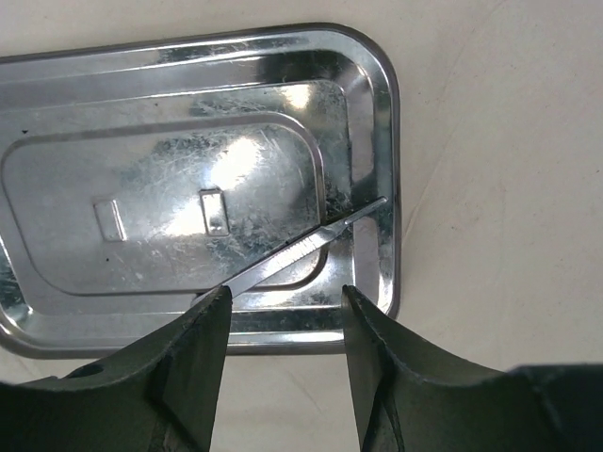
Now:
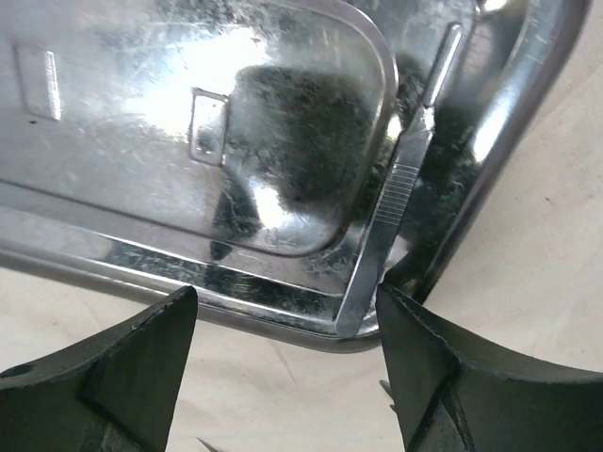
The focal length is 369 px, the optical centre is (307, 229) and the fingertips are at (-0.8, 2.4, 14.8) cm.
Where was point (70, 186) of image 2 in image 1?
[138, 283]
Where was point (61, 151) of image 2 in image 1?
[129, 260]
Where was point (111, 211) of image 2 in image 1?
[168, 292]
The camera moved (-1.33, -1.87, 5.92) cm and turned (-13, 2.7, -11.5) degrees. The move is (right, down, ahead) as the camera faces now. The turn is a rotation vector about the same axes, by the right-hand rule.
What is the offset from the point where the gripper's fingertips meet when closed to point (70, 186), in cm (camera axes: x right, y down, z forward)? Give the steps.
Same point in image 1: (138, 283)
Lens distortion: small
With the camera's turn undone = (138, 283) rotated by (13, -2.7, 11.5) degrees = (117, 162)
Parallax in x = 117 - 70 = 47 px
Pixels from centre = 117 - 307 = -190 px
Depth = (focal length × move right - pixels from centre × move ahead) / parallax = (369 × (-1.33) - (-190) × 5.92) / 47 = (-490.77 - (-1124.8)) / 47 = 634.03 / 47 = 13.5 cm
Right of the camera ≈ -8.9 cm
Down from the camera ≈ -1.6 cm
Offset = (right, down, depth) - fingertips = (-8.9, -1.6, 13.5) - (-0.8, 2.4, 14.8) = (-8.1, -4.0, -1.3) cm
Is that point where the fingertips would close? no
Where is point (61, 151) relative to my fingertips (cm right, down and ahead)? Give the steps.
Same point in image 1: (129, 260)
Lens distortion: small
With the camera's turn undone = (129, 260) rotated by (13, -2.7, 11.5) degrees = (109, 136)
Parallax in x = 109 - 61 = 48 px
Pixels from centre = 109 - 307 = -198 px
Depth = (focal length × move right - pixels from centre × move ahead) / parallax = (369 × (-1.33) - (-198) × 5.92) / 48 = (-490.77 - (-1172.16)) / 48 = 681.39 / 48 = 14.2 cm
Right of the camera ≈ -9.7 cm
Down from the camera ≈ -3.0 cm
Offset = (right, down, depth) - fingertips = (-9.7, -3.0, 14.2) - (-0.8, 2.4, 14.8) = (-8.9, -5.4, -0.6) cm
Is that point where the fingertips would close? no
